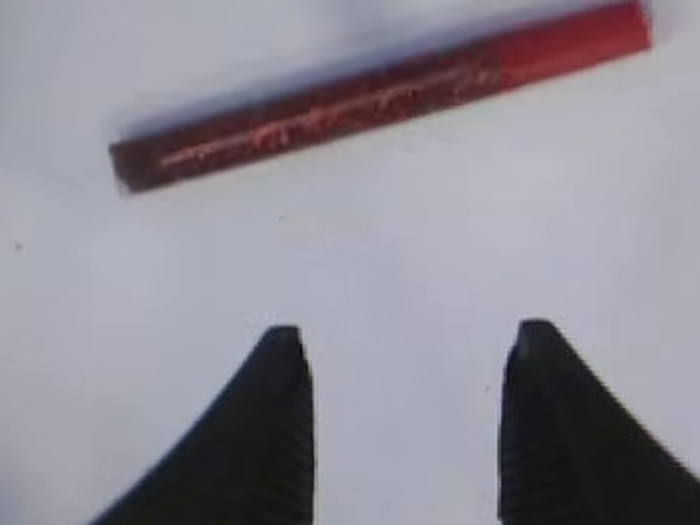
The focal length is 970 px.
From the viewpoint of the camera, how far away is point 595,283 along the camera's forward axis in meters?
0.231

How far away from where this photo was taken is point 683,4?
0.661 feet

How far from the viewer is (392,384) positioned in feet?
0.840

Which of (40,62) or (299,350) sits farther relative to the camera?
(40,62)

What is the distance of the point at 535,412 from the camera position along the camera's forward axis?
9.7 centimetres

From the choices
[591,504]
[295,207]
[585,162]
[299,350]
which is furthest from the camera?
[295,207]

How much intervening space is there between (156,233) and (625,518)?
0.192 m

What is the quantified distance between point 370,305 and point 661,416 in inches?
2.99

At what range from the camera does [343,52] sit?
0.734 ft

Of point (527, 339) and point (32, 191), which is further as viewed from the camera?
point (32, 191)

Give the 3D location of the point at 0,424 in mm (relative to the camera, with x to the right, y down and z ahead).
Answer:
(-99, 45, 294)

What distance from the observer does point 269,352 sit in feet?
0.360

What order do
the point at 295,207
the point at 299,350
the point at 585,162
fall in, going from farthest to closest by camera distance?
1. the point at 295,207
2. the point at 585,162
3. the point at 299,350

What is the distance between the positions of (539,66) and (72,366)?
0.505 ft

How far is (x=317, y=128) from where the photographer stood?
8.91 inches

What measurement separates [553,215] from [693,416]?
0.061 metres

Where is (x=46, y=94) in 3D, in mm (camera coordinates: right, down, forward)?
(-76, -42, 247)

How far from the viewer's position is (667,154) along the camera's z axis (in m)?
0.215

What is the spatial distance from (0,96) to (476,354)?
0.136 metres

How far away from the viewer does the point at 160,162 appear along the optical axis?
0.240m

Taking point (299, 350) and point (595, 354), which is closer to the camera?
point (299, 350)

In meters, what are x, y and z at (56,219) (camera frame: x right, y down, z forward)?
(-0.076, -0.012, 0.261)

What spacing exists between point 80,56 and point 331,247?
0.077 meters
